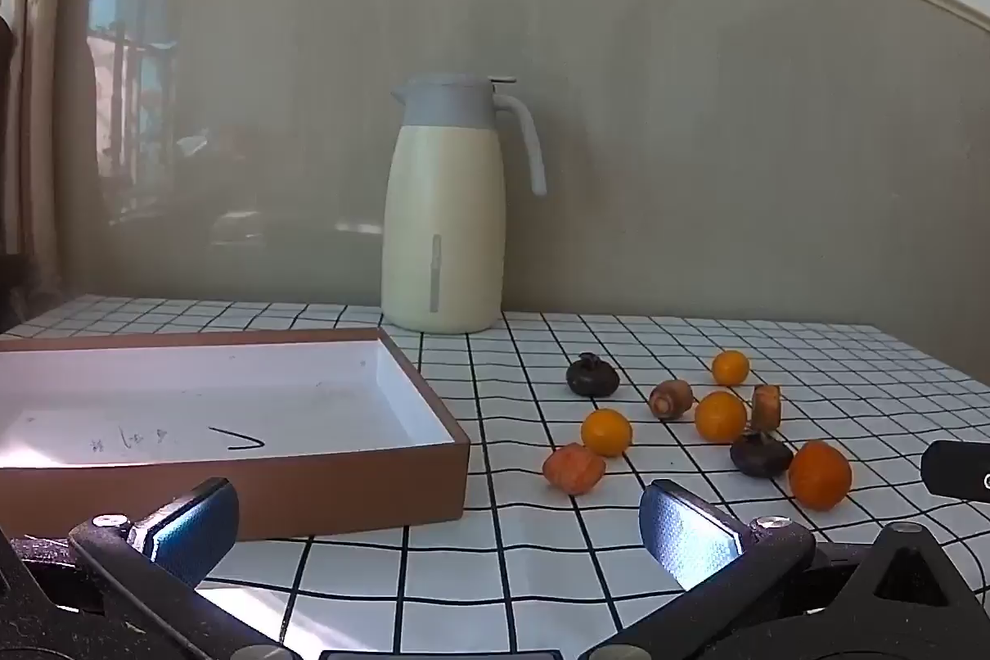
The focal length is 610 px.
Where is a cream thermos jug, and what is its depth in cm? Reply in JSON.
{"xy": [443, 219], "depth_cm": 60.7}
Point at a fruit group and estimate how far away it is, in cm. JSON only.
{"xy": [821, 471], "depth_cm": 30.6}
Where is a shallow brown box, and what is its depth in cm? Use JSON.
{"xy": [326, 430], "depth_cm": 40.6}
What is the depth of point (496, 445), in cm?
40.1
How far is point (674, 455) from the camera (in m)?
0.39
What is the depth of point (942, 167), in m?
0.71
